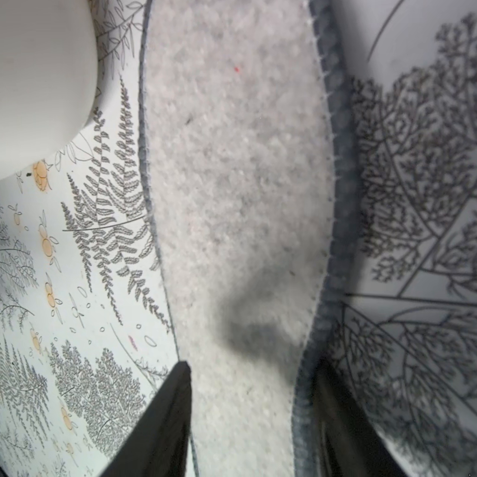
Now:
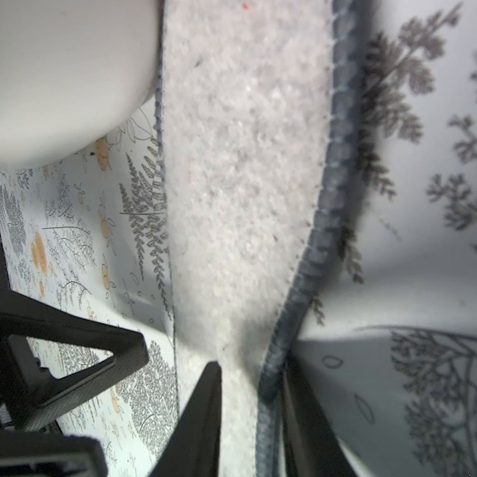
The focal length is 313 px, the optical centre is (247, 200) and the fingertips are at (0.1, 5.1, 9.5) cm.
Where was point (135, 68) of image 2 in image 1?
[77, 103]
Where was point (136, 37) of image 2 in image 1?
[77, 78]
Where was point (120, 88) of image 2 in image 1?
[64, 120]
